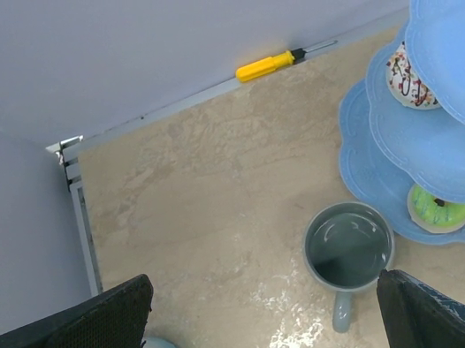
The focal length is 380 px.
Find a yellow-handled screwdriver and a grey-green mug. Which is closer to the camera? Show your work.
Yellow-handled screwdriver: at (267, 65), depth ≈ 52.3 cm
Grey-green mug: at (348, 240), depth ≈ 44.0 cm
Compare the depths: 44.0 < 52.3
Closer: grey-green mug
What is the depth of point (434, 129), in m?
0.35
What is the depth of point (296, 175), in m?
0.48
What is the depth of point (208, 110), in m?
0.52
